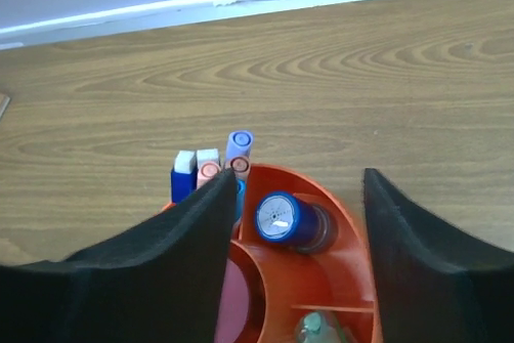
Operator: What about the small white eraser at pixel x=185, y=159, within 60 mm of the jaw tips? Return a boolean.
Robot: False
